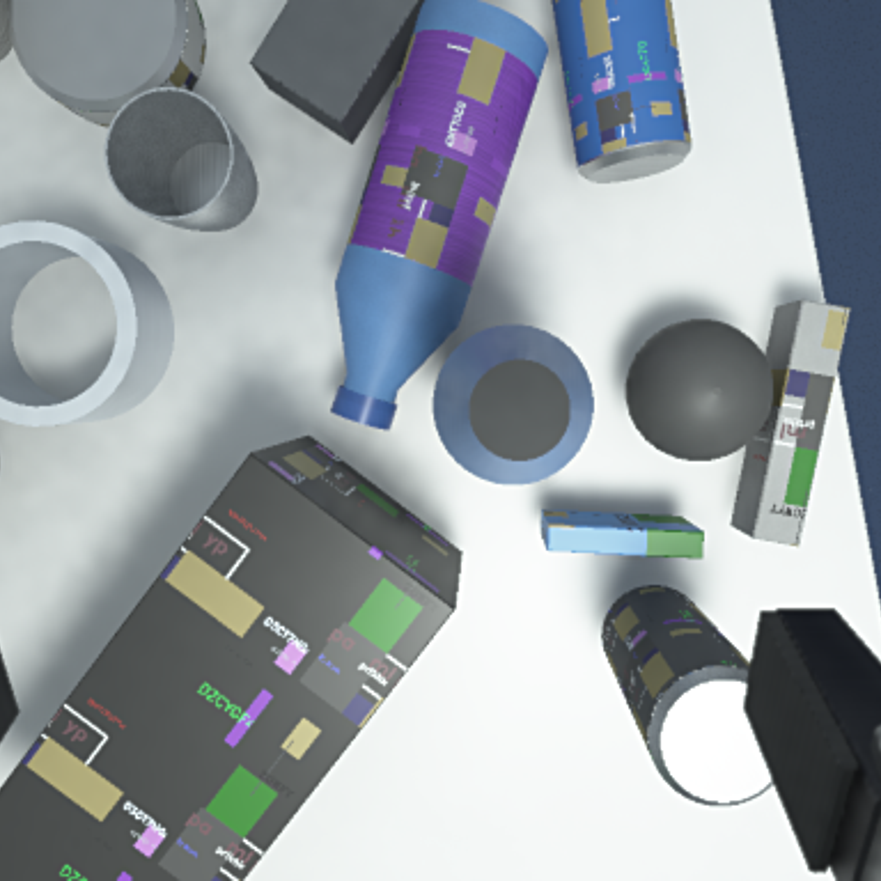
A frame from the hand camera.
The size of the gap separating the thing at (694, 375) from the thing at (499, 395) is 2.8 centimetres.
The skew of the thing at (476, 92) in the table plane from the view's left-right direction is 72 degrees.
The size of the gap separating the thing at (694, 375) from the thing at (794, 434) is 0.5 centimetres.
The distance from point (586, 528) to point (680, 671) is 9.0 centimetres.
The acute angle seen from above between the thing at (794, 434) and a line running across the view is 80 degrees.
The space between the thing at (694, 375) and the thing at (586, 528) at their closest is 3.1 centimetres.
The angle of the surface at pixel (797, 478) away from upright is 90 degrees.
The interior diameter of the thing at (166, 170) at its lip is 5.4 centimetres.
